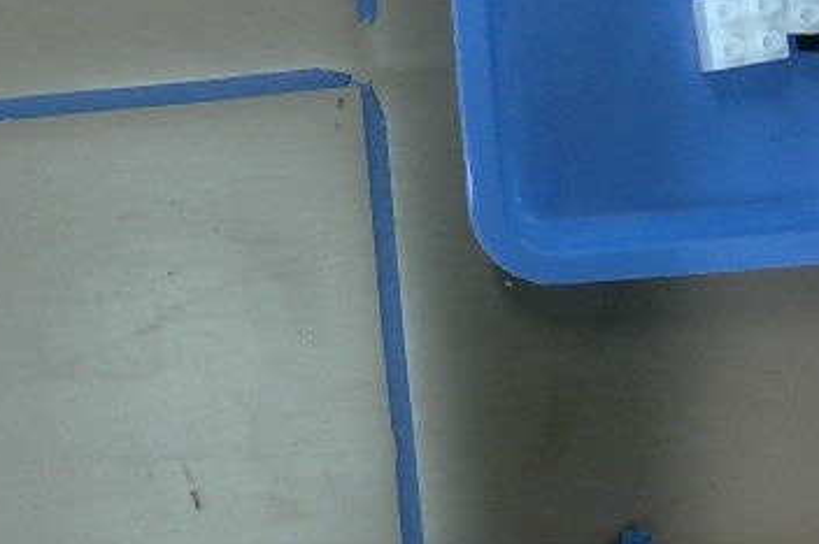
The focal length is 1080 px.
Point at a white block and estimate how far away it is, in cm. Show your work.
Pixel: (741, 24)
Opposite edges: (696, 35), (783, 21)
Apparent size = sqrt((783 - 696)^2 + (35 - 21)^2) = 88 px
Actual size ≈ 3.6 cm
Depth = focal length * actual size / apparent size = 1080 * 3.6 / 88 = 44.2 cm
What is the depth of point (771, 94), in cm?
47.7
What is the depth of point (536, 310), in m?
0.498
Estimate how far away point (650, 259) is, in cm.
46.2
